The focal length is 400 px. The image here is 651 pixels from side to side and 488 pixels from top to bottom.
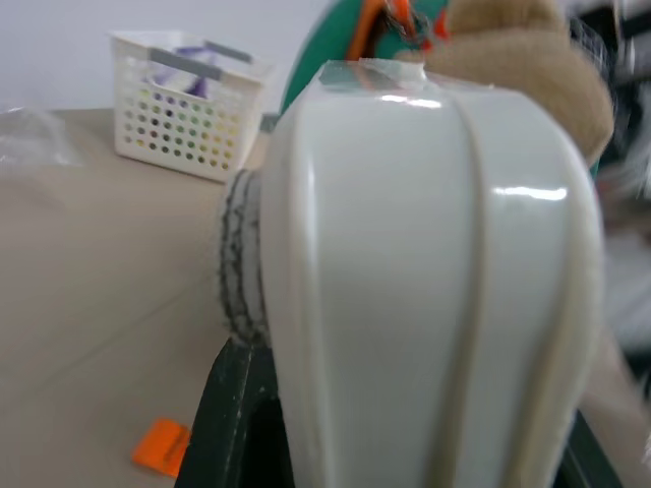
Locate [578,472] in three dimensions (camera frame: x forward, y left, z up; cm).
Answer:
(6.2, -4.0, -3.6)

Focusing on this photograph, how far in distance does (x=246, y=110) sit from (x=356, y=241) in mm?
472

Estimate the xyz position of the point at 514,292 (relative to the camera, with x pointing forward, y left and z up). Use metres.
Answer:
(0.054, -0.025, -0.006)

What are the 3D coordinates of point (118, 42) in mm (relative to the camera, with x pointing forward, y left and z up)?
(445, 233, 228)

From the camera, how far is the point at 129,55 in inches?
17.93

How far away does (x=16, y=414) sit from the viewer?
18.4 centimetres

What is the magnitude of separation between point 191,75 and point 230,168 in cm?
11.7

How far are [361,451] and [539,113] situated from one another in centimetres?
5.9

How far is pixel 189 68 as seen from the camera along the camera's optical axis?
17.51 inches

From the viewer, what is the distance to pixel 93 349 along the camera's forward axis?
0.758 feet

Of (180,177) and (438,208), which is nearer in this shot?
(438,208)

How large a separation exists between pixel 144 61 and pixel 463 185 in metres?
0.512

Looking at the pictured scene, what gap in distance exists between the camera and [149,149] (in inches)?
20.09

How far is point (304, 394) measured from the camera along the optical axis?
57 millimetres

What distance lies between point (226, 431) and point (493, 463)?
0.136 ft

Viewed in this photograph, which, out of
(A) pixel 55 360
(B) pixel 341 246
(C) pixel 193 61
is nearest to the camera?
(B) pixel 341 246

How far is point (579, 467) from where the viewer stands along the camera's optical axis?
0.206 feet

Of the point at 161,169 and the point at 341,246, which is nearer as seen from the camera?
the point at 341,246

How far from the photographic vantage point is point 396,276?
2.09 inches

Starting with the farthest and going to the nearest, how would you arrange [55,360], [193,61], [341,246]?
[193,61] → [55,360] → [341,246]

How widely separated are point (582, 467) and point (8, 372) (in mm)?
248

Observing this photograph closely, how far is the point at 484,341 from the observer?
0.055m

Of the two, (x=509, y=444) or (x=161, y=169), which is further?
(x=161, y=169)
